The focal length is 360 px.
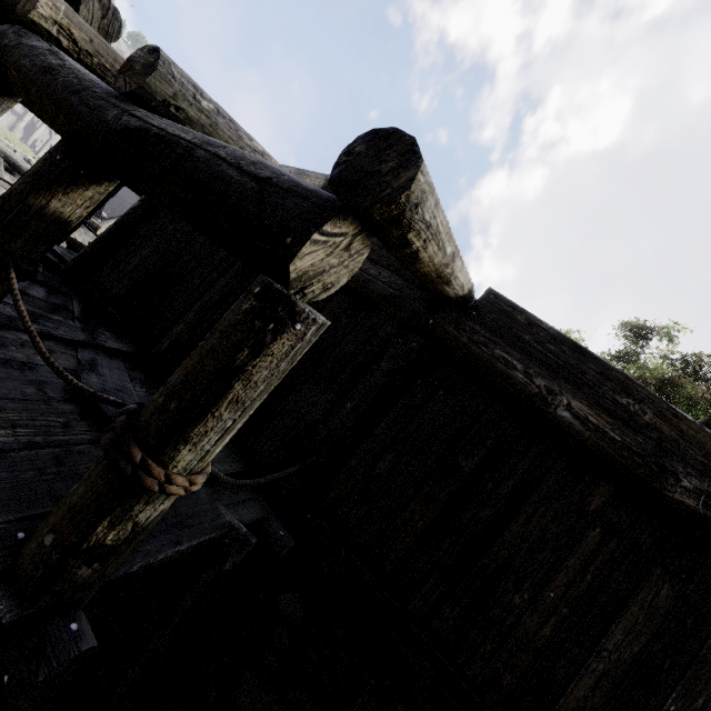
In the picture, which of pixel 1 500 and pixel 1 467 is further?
pixel 1 467

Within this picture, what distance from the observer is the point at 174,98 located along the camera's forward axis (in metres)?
2.69

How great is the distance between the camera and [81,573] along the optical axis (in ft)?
5.28

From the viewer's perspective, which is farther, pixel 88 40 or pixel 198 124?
pixel 88 40

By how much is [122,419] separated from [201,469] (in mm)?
444

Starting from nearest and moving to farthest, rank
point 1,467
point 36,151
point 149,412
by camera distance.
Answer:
1. point 149,412
2. point 1,467
3. point 36,151

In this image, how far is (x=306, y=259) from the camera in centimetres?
168

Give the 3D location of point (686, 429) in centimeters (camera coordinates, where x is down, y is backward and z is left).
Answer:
(62, -298, -277)

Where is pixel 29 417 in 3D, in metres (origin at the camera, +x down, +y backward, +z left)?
(0.42, -2.45, 2.25)

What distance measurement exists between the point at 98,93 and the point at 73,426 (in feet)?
7.95

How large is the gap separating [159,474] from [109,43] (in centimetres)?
501

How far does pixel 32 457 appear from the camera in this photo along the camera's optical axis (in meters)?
2.18

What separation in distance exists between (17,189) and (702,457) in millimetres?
5573

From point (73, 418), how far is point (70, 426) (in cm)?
11

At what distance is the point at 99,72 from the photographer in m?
3.95

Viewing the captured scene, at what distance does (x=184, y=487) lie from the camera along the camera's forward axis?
1.68 meters

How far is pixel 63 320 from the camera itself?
3988 millimetres

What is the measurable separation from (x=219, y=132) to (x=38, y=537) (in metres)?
3.13

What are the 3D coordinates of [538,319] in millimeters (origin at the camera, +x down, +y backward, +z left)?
(-355, -3494, -1796)

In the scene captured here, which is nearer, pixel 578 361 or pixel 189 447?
pixel 189 447

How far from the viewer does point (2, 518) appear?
1.78 meters

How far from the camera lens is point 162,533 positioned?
236 cm

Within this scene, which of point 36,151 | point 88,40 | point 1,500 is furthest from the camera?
point 36,151
